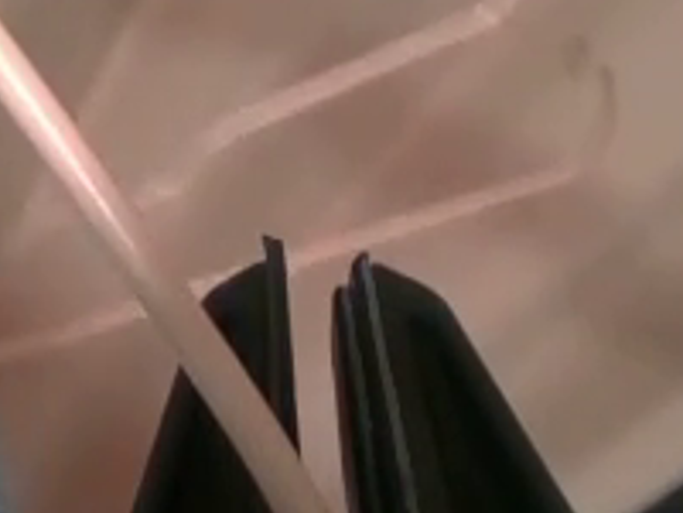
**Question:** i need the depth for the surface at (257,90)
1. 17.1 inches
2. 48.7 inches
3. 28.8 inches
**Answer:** 3

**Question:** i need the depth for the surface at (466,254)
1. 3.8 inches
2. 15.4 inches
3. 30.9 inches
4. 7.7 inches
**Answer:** 3

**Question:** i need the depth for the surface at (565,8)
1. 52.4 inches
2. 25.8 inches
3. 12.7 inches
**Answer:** 2

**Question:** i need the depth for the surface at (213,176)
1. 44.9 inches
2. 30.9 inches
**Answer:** 2

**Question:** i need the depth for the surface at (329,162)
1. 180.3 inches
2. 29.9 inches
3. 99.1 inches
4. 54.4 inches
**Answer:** 2

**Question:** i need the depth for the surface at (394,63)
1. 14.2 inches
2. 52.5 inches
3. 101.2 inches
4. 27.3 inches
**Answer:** 4

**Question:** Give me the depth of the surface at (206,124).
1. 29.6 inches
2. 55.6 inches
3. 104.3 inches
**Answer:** 1

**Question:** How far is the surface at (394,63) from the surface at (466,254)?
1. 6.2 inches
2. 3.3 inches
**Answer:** 1

